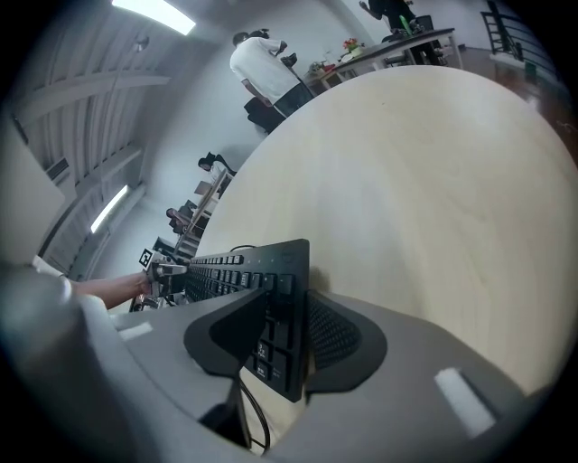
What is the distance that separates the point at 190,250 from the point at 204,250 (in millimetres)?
3759

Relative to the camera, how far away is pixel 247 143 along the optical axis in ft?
7.45

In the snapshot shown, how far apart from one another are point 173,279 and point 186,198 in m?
3.44

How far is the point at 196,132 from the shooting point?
6.289 ft

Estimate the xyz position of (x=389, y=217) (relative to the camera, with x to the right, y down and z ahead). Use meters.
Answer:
(0.074, -0.008, 0.087)

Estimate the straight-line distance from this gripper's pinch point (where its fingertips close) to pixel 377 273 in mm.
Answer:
75

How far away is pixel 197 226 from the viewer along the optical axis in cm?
214.9

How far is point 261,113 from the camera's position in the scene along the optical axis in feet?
5.90

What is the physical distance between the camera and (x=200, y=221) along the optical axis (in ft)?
7.57

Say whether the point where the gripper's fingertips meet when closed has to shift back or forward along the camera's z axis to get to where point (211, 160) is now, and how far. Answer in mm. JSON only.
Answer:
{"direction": "forward", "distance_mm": 1995}

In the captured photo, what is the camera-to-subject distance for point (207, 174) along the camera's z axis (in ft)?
8.44

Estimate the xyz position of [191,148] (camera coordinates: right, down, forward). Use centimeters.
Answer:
(-190.4, -155.4, 210.9)

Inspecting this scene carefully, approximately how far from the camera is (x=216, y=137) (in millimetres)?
2080

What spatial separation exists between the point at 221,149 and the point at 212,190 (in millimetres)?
1252

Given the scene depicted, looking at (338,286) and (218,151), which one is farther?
(218,151)

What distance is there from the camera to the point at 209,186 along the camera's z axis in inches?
70.82

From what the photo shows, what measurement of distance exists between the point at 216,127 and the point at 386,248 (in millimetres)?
2945

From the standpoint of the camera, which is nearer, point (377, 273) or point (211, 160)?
point (377, 273)

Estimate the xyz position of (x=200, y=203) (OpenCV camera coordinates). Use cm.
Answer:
(-123.8, -35.2, 170.2)

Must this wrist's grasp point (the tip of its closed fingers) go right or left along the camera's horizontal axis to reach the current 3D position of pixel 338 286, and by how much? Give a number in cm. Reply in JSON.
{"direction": "right", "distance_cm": 4.4}

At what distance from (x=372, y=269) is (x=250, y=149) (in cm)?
287.3

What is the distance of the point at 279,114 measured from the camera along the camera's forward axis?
6.091 ft

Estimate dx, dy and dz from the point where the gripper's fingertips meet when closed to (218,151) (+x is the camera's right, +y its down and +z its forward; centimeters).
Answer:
(-137.6, -154.5, 216.6)

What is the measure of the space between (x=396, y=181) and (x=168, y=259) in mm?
595
